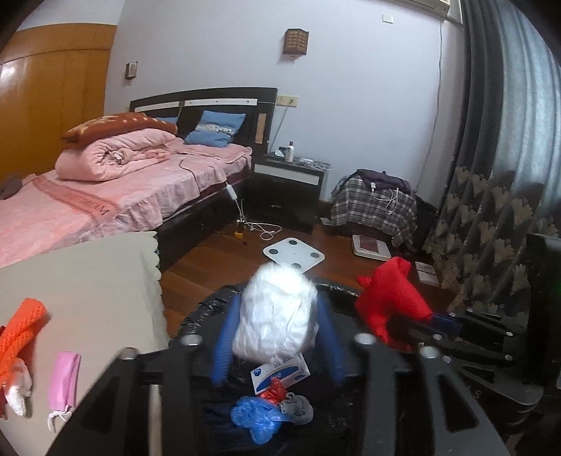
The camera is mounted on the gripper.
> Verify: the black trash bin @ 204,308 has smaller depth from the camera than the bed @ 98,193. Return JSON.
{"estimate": true}
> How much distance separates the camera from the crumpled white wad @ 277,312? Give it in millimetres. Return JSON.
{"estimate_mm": 103}
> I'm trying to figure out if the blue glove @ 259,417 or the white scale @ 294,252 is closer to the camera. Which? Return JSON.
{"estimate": "blue glove"}
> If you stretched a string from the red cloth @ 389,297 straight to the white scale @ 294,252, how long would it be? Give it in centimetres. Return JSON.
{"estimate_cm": 116.5}
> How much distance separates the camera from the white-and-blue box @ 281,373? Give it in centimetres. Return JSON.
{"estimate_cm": 31.3}
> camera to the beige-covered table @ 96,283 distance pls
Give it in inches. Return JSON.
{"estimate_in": 10.7}
